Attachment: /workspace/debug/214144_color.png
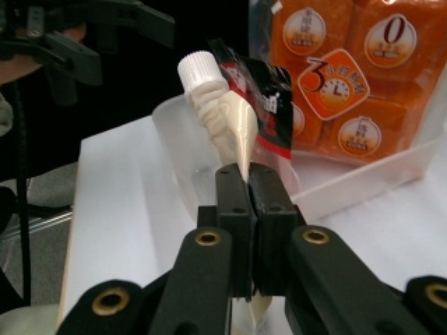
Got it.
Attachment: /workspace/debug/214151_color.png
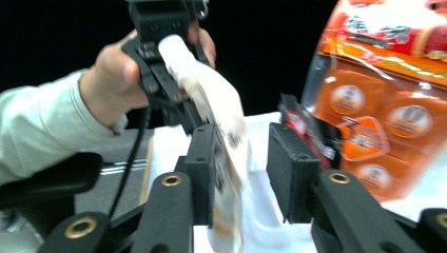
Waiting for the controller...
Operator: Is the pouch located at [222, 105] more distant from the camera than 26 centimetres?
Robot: Nope.
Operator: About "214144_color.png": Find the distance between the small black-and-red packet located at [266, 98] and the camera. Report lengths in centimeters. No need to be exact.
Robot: Roughly 20 centimetres from the viewpoint.
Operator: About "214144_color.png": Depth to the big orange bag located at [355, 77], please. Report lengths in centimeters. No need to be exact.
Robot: It's 26 centimetres away.
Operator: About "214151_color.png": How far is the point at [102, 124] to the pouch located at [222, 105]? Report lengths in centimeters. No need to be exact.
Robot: Straight line: 22 centimetres.
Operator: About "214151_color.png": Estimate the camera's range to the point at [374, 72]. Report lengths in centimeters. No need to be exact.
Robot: 26 centimetres.
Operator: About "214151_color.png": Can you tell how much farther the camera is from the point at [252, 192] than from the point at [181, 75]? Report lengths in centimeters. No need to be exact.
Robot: Looks like 17 centimetres.
